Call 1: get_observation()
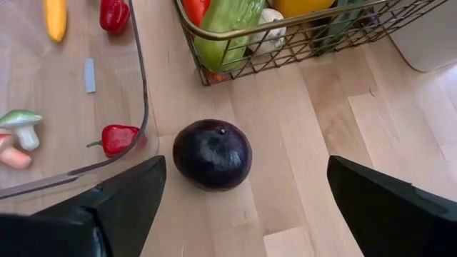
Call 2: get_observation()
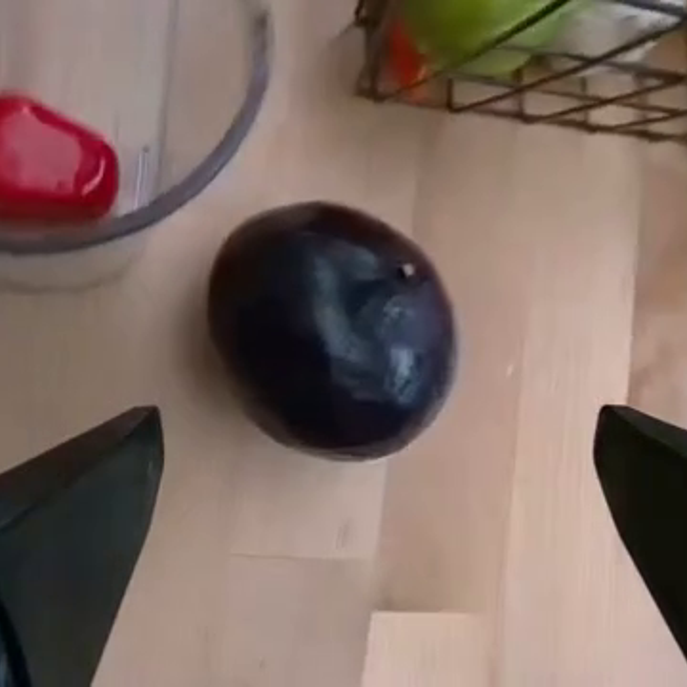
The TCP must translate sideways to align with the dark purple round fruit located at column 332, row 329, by 0.6cm to the left.
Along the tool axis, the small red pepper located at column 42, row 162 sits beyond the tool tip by 6.2cm.
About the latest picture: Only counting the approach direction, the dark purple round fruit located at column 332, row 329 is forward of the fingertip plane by 3.7cm.
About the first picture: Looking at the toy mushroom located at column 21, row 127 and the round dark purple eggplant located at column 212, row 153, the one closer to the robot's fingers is the round dark purple eggplant.
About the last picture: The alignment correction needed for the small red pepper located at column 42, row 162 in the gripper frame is 7.7cm to the left and 4.5cm up.
